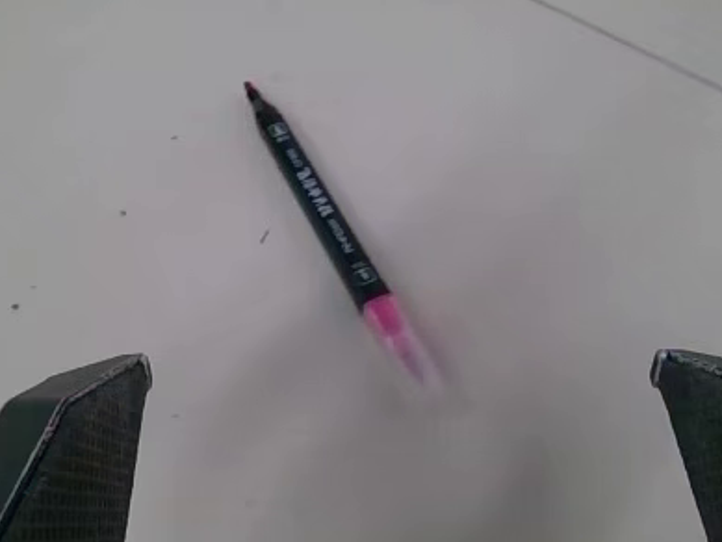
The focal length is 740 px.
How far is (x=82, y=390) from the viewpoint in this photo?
0.252ft

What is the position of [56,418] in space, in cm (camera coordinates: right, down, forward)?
(-3.0, 1.5, 7.0)

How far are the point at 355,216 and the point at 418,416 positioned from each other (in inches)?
2.95

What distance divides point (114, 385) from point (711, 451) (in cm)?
7.4

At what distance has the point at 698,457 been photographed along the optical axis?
96 mm

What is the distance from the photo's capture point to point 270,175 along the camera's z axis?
247mm

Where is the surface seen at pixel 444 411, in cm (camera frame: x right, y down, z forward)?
(2.1, 3.6, 18.9)

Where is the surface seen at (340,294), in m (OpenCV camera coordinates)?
(-0.006, 0.007, 0.218)

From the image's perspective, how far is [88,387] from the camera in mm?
79

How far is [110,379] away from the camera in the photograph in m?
0.085

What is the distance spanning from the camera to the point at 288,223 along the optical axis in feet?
0.772

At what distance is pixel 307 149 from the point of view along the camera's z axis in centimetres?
25.3

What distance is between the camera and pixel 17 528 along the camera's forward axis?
59 mm

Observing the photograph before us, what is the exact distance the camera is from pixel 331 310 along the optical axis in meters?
0.214
